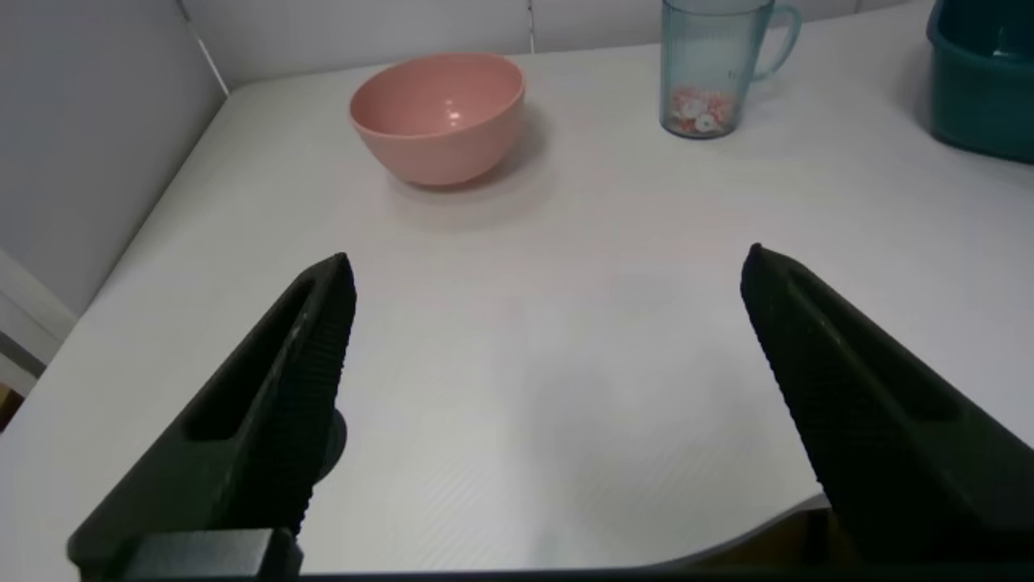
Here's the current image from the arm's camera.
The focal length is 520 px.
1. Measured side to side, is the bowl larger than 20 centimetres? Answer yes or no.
No
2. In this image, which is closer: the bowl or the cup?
The cup
